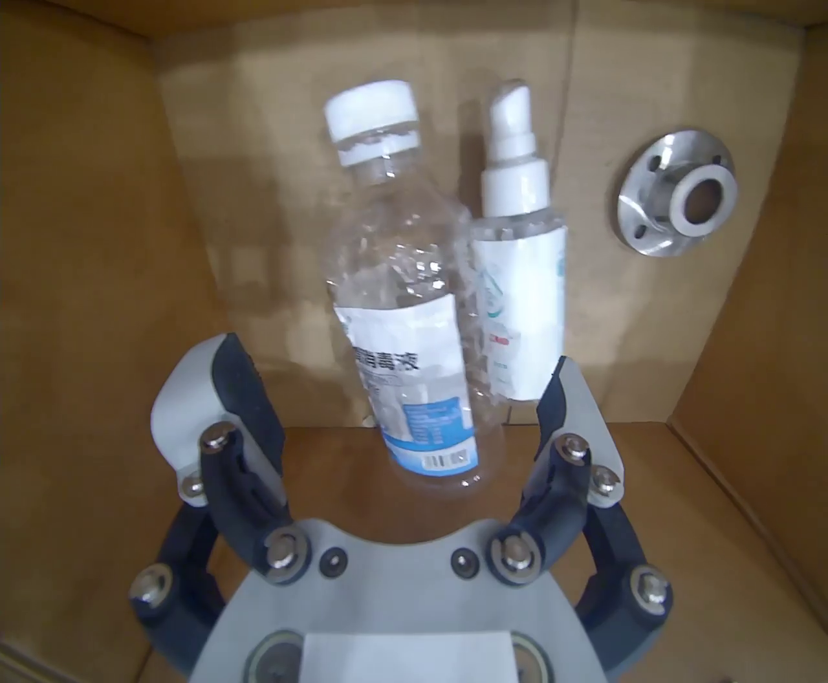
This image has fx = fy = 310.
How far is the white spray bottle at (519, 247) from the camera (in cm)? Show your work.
True span ≈ 13.7 cm
Opposite edges: (519, 80), (519, 400)
Span in pixels = 400 - 80 = 320 px
Depth = focal length × true span / span in pixels = 310 × 13.7 / 320 = 13.3 cm
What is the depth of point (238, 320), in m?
0.18
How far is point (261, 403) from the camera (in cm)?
10.5
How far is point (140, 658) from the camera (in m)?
0.10
